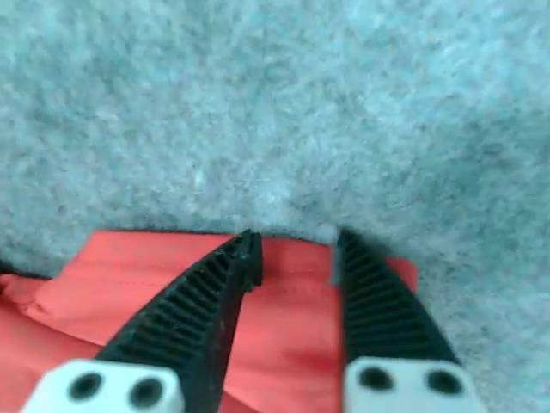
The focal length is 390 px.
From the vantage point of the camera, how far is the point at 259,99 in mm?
107

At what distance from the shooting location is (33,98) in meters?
0.120

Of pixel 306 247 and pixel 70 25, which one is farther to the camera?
pixel 306 247

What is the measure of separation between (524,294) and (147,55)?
0.455 ft

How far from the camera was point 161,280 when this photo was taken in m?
0.143

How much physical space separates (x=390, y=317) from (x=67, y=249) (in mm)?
133

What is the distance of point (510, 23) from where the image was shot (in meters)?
0.086

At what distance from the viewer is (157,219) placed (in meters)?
0.141

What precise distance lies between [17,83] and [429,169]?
4.86 inches

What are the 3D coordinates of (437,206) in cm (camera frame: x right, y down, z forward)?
(5.0, 0.2, 11.6)

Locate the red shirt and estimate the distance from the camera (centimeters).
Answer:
(284, 327), 14.4 centimeters

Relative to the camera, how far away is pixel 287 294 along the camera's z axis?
140mm

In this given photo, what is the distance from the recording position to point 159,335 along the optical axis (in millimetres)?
90

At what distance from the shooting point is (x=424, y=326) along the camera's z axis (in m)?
0.089

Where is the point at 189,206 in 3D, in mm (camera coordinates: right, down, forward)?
(-28, 2, 135)

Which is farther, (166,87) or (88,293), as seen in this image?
(88,293)

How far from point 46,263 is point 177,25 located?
125 mm

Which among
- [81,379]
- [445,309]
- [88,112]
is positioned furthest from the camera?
[445,309]
